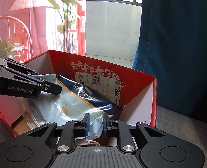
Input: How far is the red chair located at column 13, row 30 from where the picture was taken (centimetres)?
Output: Approx. 36.3 centimetres
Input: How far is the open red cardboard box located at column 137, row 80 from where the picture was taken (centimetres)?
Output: Approx. 24.0 centimetres
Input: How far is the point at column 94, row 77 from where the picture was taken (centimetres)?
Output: Approx. 28.0 centimetres
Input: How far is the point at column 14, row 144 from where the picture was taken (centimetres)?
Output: Approx. 4.4 centimetres
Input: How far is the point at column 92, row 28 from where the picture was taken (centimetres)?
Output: Approx. 174.4 centimetres
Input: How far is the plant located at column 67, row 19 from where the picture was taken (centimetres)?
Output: Approx. 65.7 centimetres
